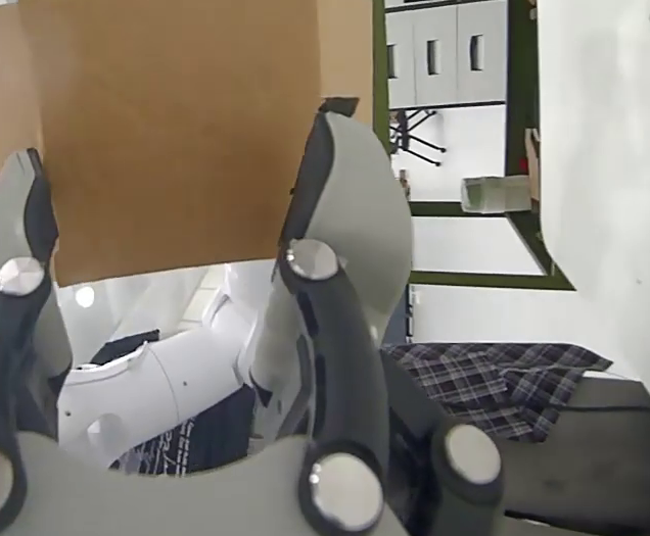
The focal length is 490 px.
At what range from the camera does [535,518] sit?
68.8cm

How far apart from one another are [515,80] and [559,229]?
26.81 inches

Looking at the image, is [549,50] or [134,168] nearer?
[134,168]

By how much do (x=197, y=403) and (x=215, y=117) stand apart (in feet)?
1.653

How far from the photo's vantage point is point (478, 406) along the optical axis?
27.85 inches

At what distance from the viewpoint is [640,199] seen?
1.164ft

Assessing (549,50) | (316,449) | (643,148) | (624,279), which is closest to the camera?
(316,449)

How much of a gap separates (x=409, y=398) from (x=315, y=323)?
0.019 m

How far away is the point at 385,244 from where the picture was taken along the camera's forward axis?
0.339 ft

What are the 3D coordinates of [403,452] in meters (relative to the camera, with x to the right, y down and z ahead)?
(0.011, 0.026, 0.084)

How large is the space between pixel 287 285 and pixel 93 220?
6.6 cm

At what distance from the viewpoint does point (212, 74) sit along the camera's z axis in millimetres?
115

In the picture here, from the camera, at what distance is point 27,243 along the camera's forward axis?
88 mm

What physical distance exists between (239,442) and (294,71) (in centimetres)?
65.2

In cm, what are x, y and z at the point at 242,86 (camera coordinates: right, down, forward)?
(-2.0, -4.6, 11.9)

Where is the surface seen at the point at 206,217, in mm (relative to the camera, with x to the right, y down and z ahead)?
(-31, -13, 131)

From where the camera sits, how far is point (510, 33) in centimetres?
102.6

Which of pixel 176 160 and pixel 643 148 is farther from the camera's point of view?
pixel 643 148

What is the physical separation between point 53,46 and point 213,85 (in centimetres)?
4.2

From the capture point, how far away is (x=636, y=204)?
36.3 cm

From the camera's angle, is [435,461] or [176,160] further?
[176,160]

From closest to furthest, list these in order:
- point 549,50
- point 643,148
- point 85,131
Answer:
1. point 85,131
2. point 643,148
3. point 549,50

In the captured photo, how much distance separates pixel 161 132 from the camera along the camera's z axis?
118 millimetres
